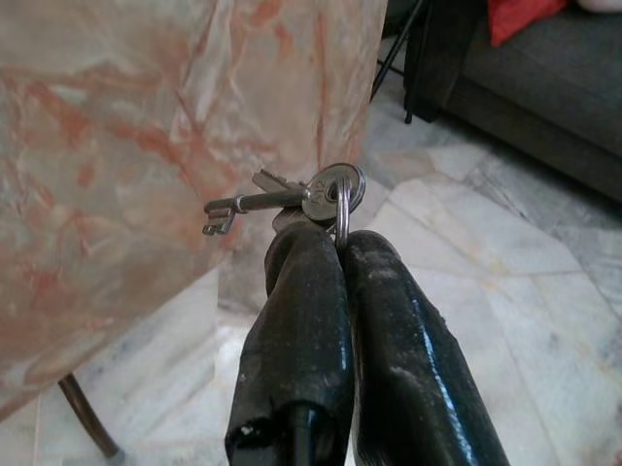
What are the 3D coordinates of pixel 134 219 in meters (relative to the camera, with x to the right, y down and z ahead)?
(-0.204, -0.006, 0.467)

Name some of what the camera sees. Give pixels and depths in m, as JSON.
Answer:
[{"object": "keys", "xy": [281, 199], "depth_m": 0.119}]

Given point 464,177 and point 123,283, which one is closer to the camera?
point 123,283

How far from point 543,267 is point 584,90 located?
1.488 ft

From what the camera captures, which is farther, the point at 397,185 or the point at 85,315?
the point at 397,185

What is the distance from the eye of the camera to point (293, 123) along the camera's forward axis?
0.605 m

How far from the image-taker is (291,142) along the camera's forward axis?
0.626 meters

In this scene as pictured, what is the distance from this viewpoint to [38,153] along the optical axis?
0.344 metres

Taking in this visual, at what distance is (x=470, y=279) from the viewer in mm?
977

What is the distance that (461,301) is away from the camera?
935 mm

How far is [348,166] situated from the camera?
109 mm

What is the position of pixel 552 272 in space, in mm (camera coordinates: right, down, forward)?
(649, 124, 1010)

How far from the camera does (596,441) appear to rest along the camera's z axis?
767mm

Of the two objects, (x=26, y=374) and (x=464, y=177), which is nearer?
(x=26, y=374)

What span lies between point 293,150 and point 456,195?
2.352ft

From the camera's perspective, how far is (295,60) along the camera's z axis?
53.1cm

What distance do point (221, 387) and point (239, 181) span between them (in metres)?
0.435

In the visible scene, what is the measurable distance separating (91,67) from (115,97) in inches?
1.36
